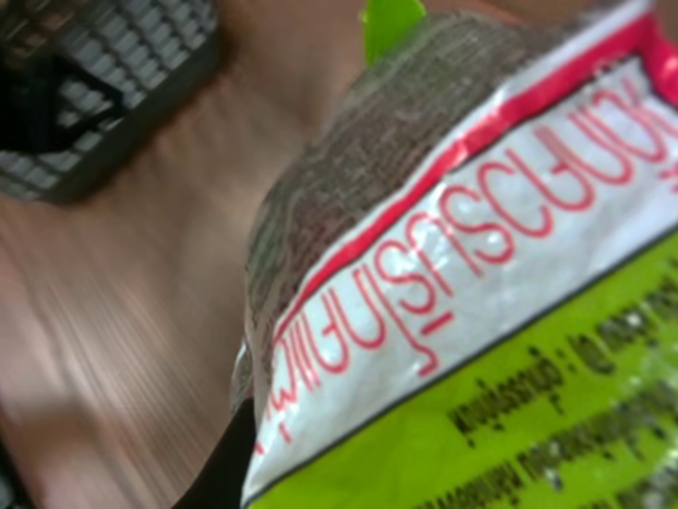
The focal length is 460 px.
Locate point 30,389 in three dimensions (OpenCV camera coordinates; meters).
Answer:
(-0.351, 0.154, 0.486)

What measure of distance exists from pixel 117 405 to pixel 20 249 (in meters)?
0.258

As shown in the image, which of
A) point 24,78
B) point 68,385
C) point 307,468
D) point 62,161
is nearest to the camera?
point 307,468

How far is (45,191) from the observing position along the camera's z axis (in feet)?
1.713

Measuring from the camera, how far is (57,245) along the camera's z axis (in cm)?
54.1

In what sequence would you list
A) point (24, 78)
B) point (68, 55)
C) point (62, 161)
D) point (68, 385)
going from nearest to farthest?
point (24, 78)
point (68, 55)
point (68, 385)
point (62, 161)

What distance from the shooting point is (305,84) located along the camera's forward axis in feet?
1.799

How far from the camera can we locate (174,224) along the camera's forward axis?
519mm

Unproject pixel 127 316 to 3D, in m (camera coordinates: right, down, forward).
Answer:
(-0.237, 0.069, 0.492)

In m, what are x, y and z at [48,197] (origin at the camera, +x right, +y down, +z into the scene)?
(-0.359, -0.071, 0.531)

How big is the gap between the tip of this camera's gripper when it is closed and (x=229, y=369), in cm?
38.1

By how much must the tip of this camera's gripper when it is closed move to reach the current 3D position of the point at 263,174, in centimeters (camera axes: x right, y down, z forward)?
(-7.7, -12.6, 42.3)

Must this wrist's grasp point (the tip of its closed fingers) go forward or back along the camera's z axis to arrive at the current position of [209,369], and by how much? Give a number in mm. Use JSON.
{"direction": "forward", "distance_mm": 362}

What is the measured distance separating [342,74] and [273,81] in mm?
86

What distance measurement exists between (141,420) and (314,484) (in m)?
0.466

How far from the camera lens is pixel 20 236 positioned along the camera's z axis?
55.5 cm

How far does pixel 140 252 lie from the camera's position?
51.5cm

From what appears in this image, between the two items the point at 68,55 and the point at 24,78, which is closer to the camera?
the point at 24,78

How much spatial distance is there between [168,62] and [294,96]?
0.159 meters

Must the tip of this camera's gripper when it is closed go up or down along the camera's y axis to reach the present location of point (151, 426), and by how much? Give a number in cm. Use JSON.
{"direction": "down", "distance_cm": 14.0}

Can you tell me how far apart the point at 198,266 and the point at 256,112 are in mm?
200

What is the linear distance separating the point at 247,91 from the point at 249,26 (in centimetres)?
10.5

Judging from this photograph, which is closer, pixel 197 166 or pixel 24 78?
pixel 24 78

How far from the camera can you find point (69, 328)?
50.1cm

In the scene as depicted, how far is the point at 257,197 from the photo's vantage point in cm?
50.9

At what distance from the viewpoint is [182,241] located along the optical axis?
510mm

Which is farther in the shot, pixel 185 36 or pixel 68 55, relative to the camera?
pixel 185 36
